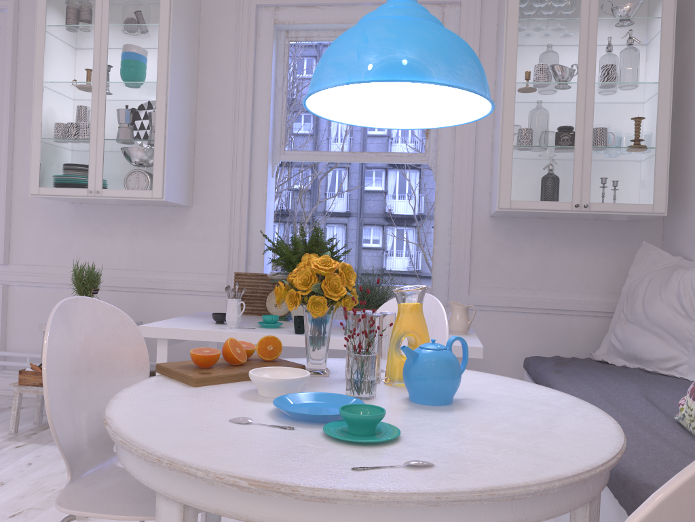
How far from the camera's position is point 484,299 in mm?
3448

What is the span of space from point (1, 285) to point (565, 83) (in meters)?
3.56

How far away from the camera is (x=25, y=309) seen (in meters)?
3.88

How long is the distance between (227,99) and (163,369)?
2.46m

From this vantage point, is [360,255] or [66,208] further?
[360,255]

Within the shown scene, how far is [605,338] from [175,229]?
259cm

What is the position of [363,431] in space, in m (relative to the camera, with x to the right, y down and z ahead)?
(0.03, 0.31, 1.11)

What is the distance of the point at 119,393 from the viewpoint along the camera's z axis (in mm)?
1377

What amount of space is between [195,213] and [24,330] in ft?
4.48

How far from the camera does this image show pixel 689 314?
2770 millimetres

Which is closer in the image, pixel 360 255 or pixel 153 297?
pixel 153 297

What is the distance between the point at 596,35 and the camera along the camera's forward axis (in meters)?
3.01

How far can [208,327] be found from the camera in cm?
274

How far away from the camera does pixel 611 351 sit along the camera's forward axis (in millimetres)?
3104

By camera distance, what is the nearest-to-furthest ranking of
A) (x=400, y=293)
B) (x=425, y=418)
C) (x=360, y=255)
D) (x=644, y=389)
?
1. (x=425, y=418)
2. (x=400, y=293)
3. (x=644, y=389)
4. (x=360, y=255)

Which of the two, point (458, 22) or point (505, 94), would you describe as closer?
point (505, 94)

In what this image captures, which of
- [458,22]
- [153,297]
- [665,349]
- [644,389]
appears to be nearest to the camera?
[644,389]

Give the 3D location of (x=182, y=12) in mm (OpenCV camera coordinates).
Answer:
(-950, -1425, 3458)

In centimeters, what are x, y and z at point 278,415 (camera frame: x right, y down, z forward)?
(-14, 32, 125)

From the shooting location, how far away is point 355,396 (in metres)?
1.42

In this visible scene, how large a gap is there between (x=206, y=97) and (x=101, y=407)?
2.61 meters

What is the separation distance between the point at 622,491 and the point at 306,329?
87cm

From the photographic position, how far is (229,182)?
3.69m
